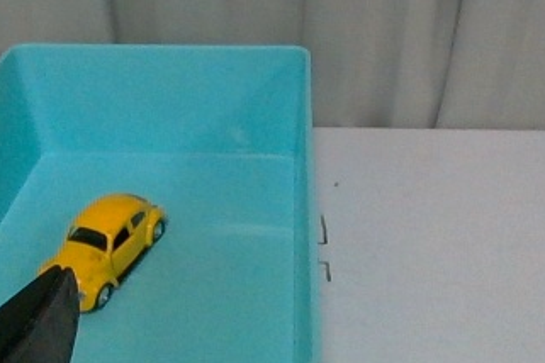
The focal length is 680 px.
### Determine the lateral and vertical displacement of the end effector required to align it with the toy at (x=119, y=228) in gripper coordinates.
left 10.5 cm, down 18.9 cm

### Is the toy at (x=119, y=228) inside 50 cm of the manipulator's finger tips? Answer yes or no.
yes

